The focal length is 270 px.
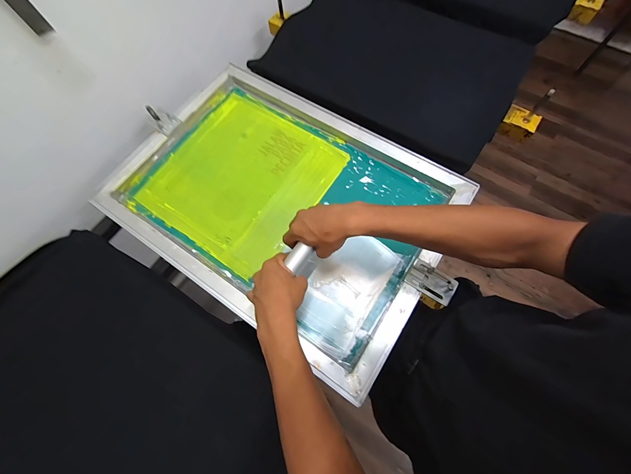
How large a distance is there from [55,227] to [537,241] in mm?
902

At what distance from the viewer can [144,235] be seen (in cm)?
53.2

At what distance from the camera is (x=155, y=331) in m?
0.570

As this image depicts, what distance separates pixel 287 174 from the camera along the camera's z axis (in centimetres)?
59.7

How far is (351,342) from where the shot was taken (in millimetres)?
474

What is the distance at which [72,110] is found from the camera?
24.23 inches

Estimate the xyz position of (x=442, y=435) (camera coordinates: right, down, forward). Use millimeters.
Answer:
(137, 214, 290)

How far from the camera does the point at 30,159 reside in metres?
0.581

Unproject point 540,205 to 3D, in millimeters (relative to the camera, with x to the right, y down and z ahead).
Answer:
(1252, -176, 1495)

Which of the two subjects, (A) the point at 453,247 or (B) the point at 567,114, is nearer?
(A) the point at 453,247

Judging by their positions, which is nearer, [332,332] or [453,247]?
[453,247]

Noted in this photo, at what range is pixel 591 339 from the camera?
0.731 ft

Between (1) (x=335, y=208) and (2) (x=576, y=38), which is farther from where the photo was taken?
(2) (x=576, y=38)

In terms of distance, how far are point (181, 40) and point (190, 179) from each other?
685 mm

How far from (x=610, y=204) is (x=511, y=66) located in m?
1.257

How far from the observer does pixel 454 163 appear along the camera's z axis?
0.600 meters

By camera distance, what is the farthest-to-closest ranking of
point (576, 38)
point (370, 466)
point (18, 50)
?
point (576, 38), point (370, 466), point (18, 50)

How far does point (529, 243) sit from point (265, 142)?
53.5cm

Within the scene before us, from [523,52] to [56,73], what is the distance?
115.7 cm

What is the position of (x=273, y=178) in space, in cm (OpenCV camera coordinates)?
(-9.2, -12.9, 59.3)

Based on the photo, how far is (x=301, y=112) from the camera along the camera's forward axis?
63.3cm

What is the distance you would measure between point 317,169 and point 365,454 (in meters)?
1.202

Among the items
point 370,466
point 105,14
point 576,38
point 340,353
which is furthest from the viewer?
point 576,38
